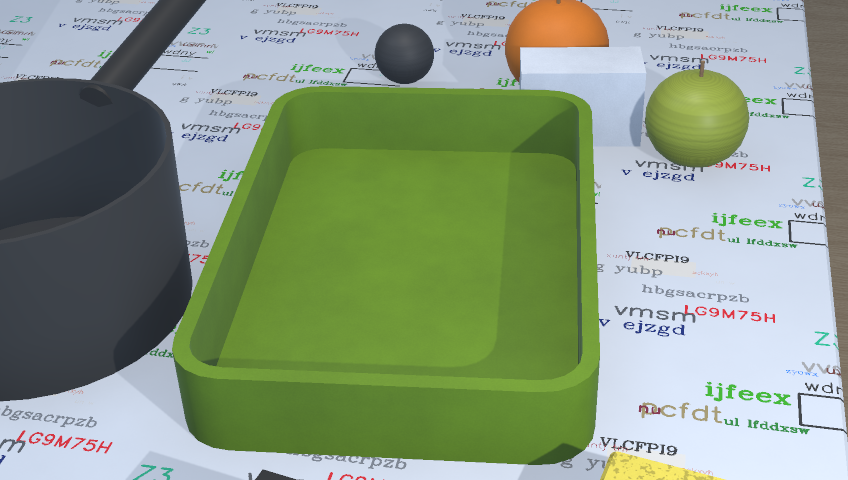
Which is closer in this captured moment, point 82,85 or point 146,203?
point 146,203

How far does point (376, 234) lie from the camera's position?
713 mm

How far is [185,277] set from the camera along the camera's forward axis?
0.660m

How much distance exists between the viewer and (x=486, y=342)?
628 mm

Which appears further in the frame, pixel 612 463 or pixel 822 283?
pixel 822 283

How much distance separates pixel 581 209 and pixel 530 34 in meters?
0.203

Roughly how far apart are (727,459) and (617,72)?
0.293 metres

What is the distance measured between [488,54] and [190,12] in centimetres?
25.4

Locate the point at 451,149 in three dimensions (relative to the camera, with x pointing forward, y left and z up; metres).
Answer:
(0.790, -0.018, 0.059)

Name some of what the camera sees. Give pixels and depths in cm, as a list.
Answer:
- ball (404, 53): 84.8 cm

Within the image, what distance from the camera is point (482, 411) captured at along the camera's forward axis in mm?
543

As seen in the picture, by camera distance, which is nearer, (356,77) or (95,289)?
(95,289)

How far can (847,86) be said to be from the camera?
2.532 meters

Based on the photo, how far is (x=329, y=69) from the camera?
90.0 cm

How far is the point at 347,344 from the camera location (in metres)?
0.630

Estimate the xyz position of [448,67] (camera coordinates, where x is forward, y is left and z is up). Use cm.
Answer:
(89.7, -1.8, 12.8)

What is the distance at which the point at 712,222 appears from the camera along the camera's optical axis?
28.28 inches

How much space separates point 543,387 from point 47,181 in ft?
1.146
